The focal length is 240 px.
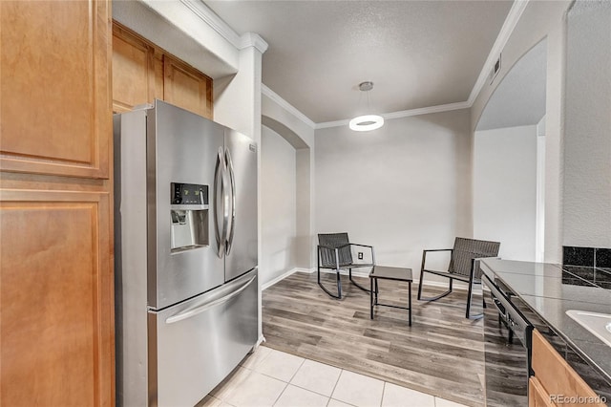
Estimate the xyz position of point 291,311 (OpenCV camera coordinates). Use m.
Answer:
(-0.16, 1.28, 2.88)

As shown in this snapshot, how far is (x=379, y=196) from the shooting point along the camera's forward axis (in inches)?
164

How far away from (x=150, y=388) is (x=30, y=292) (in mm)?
728

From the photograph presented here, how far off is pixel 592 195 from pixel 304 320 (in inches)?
96.0

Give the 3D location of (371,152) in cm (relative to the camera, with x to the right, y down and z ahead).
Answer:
(115, -88, 420)

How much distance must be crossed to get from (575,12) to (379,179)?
2994mm

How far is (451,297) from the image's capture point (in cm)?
331

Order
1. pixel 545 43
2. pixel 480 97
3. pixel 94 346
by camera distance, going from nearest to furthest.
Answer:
pixel 94 346
pixel 545 43
pixel 480 97

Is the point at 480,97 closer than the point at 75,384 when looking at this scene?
No

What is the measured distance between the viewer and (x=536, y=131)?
3227 mm

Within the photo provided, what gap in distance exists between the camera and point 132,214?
1.29m

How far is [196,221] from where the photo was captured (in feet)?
5.04

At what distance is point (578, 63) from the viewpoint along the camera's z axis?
48.0 inches

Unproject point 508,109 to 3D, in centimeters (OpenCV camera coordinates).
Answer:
(232, -108, 278)

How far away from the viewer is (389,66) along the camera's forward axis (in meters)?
2.63

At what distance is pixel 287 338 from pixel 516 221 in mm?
3345

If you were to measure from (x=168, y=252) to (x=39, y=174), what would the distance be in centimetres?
59

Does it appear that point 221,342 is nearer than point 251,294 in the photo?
Yes

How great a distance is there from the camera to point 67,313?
100 cm

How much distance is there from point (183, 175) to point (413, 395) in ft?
6.66

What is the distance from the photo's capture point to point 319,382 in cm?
175

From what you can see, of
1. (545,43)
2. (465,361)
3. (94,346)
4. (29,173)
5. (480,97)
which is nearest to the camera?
(29,173)

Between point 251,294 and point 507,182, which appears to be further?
point 507,182
